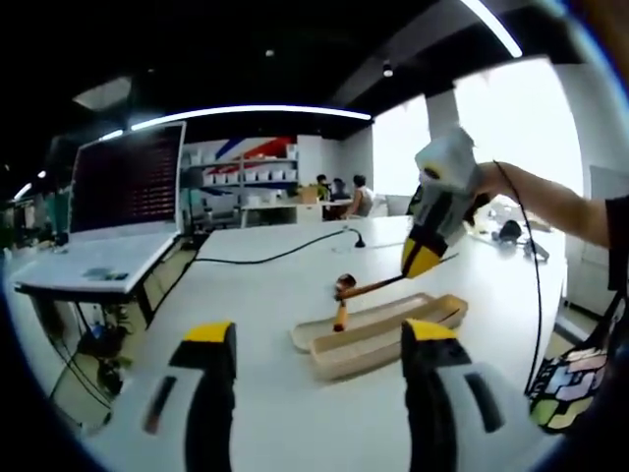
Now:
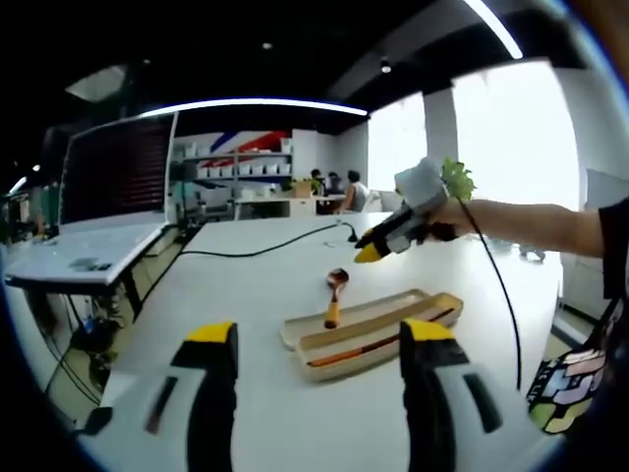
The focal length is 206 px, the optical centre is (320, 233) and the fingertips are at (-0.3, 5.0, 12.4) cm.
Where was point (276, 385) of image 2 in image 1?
[287, 385]
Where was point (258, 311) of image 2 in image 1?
[269, 315]
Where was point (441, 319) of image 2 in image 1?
[446, 320]
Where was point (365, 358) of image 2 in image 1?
[372, 358]
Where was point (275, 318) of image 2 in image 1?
[285, 321]
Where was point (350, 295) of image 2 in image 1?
[357, 300]
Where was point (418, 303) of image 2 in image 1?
[423, 305]
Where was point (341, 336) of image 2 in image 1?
[350, 339]
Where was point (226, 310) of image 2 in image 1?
[238, 315]
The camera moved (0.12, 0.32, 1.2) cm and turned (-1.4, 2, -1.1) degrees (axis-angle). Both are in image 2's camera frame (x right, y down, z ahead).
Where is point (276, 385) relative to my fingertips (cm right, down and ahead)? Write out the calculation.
Match in image 1: (287, 385)
Lens distortion: too large to triangulate
Depth by eye ≈ 14.8 cm
Right of the camera ≈ -4.0 cm
Down from the camera ≈ 14.0 cm
From the fingertips = (right, down, depth) - fingertips = (-4.0, 14.0, 14.8) - (-0.3, 5.0, 12.4) = (-3.7, 9.0, 2.4) cm
Is that point where the fingertips would close? no
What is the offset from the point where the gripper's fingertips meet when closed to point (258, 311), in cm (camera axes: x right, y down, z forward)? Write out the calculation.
Match in image 1: (269, 315)
Lens distortion: small
With the camera's turn undone = (269, 315) rotated by (1.4, -2, 1.1) degrees = (260, 309)
Shift in x = 260 - 258 = 2 px, too small to triangulate
Depth by eye ≈ 27.3 cm
Right of the camera ≈ -8.8 cm
Down from the camera ≈ 11.2 cm
From the fingertips = (right, down, depth) - fingertips = (-8.8, 11.2, 27.3) - (-0.3, 5.0, 12.4) = (-8.5, 6.2, 14.9) cm
Is that point where the fingertips would close? no
